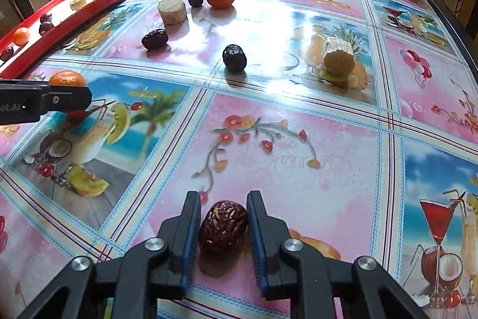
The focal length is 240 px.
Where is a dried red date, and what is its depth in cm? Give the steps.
Location: (223, 227)
Edges: (204, 220), (241, 240)
Apparent size = √((241 - 204)² + (240 - 220)²) = 42 px
Actual size ≈ 1.9 cm
Distance = focal length · actual size / apparent size = 240 · 1.9 / 42 = 10.9 cm
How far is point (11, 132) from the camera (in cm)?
18.1
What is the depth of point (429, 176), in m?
0.119
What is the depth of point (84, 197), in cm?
13.4
